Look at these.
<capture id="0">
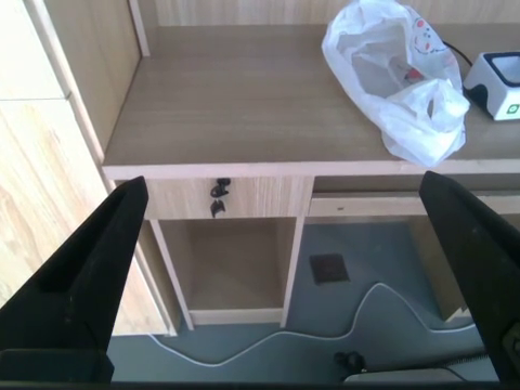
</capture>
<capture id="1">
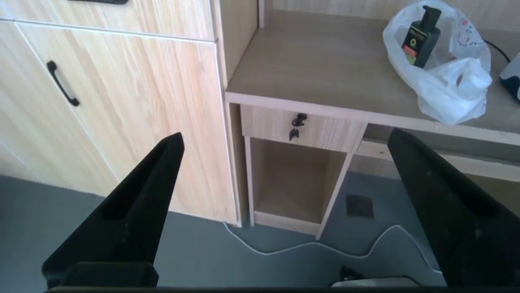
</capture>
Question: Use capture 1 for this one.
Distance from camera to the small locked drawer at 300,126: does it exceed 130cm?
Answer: No.

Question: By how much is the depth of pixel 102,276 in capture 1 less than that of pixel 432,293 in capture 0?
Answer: 99.5cm.

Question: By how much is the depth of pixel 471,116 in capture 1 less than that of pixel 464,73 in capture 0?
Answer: 18.3cm.

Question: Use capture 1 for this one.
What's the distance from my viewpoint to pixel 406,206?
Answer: 108.2cm.

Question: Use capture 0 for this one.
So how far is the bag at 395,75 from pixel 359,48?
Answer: 8.5cm.

